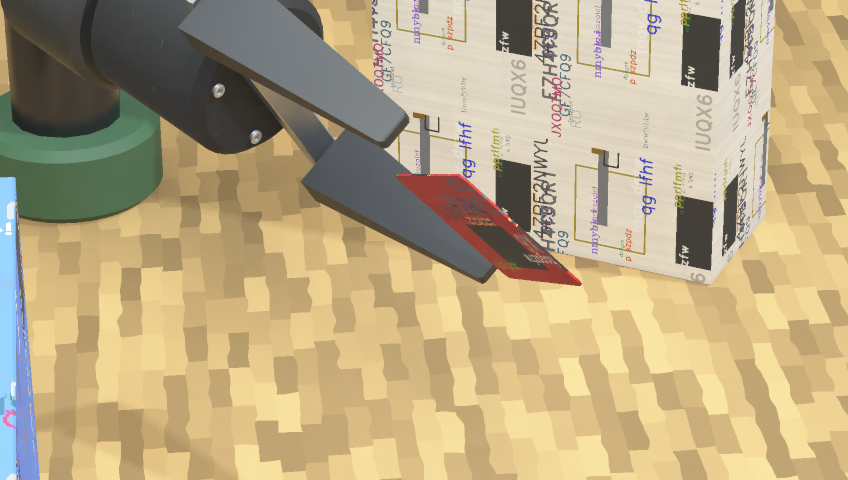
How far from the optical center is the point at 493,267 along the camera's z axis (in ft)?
3.498

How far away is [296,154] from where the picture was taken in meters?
1.386

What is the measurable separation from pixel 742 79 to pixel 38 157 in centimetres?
30.2

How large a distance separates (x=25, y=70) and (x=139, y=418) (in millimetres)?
201

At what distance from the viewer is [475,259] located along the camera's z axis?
3.506ft

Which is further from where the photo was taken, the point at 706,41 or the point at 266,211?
the point at 266,211

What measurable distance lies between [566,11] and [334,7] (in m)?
0.303

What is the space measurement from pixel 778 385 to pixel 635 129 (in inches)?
5.00

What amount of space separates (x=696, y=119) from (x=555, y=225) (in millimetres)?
87

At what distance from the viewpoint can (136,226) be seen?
4.352ft

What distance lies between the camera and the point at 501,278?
4.207ft

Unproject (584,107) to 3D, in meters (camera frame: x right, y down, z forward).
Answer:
(0.066, -0.055, 1.263)

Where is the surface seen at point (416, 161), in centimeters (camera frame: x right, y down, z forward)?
(-0.3, -3.4, 131.2)

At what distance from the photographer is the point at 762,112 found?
129.3 cm

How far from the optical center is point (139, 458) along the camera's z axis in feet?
3.808

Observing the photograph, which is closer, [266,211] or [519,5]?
[519,5]

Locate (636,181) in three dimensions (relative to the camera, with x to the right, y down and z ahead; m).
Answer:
(0.088, -0.024, 1.268)

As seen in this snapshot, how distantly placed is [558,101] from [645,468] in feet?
0.611

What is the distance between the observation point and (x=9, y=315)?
0.853 m

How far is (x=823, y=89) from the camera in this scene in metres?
1.441

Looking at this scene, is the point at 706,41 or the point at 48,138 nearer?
the point at 706,41
